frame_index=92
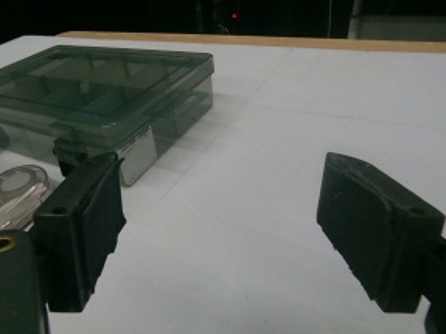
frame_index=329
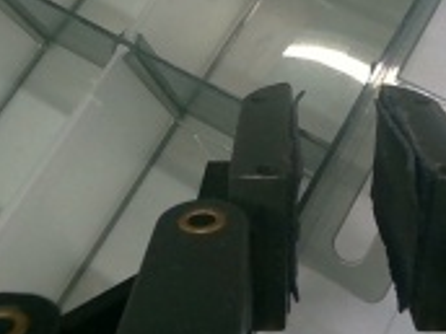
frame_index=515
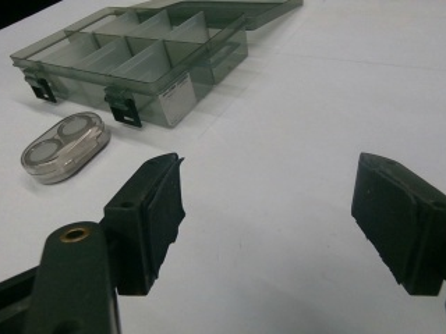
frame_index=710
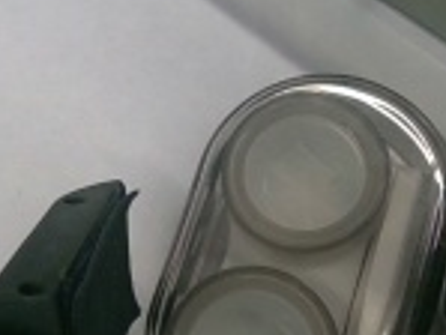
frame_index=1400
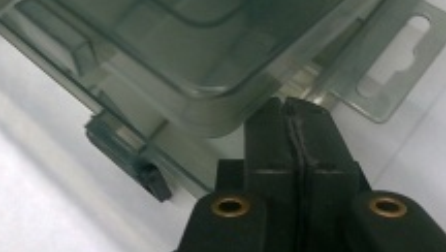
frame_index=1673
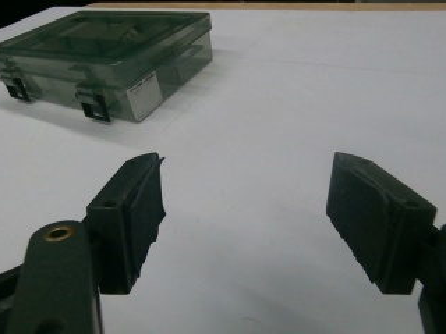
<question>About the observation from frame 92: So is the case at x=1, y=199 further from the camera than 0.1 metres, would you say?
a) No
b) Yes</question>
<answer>b</answer>
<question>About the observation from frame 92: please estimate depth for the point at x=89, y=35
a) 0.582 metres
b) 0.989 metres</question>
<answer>a</answer>
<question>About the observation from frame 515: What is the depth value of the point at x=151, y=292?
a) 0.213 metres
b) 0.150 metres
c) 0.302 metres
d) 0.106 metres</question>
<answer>b</answer>
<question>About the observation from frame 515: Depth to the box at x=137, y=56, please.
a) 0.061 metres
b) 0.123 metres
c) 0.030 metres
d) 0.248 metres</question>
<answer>d</answer>
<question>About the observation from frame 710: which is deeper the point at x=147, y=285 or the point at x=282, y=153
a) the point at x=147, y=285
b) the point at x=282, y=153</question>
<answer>a</answer>
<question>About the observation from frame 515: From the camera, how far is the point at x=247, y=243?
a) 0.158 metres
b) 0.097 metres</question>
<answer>a</answer>
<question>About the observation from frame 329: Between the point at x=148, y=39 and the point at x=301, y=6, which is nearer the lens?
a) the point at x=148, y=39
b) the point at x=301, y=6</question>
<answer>a</answer>
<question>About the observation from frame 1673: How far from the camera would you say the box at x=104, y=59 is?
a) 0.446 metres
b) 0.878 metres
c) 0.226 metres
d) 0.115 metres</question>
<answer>c</answer>
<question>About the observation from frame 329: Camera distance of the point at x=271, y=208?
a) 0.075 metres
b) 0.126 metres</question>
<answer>a</answer>
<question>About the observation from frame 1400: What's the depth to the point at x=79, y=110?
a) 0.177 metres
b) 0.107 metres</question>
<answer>a</answer>
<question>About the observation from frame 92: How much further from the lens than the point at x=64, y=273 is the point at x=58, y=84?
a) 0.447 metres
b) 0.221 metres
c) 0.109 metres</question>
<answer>b</answer>
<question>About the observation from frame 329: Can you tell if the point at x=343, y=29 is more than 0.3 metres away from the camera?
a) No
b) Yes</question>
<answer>a</answer>
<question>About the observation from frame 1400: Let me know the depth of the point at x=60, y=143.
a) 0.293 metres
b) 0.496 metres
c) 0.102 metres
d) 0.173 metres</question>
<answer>d</answer>
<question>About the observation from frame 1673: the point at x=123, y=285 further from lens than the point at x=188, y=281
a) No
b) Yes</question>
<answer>a</answer>
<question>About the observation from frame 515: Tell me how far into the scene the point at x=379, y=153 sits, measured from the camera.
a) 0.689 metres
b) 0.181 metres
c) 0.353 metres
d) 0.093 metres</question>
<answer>b</answer>
